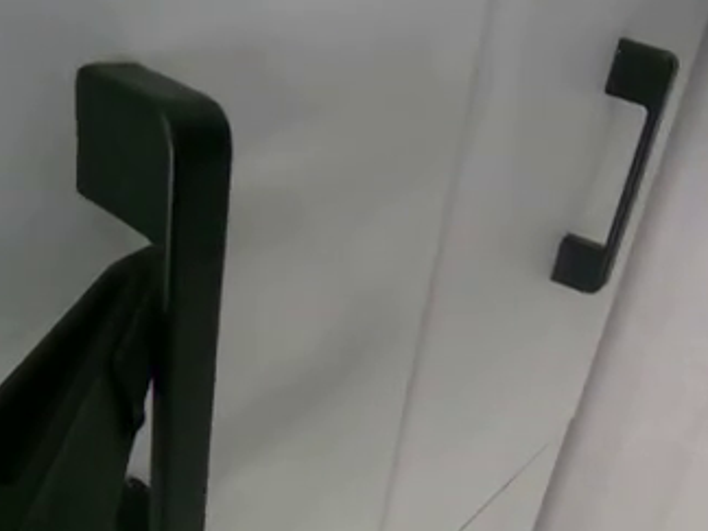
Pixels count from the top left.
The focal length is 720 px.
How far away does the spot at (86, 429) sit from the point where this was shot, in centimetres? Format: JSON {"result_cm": 8.8}
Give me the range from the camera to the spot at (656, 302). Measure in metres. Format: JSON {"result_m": 0.450}
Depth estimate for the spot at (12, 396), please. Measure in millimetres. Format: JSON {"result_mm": 87}
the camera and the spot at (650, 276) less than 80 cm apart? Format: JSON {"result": true}
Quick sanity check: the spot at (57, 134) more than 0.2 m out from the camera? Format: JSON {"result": false}
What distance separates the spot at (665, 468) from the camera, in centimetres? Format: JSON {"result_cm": 48.2}
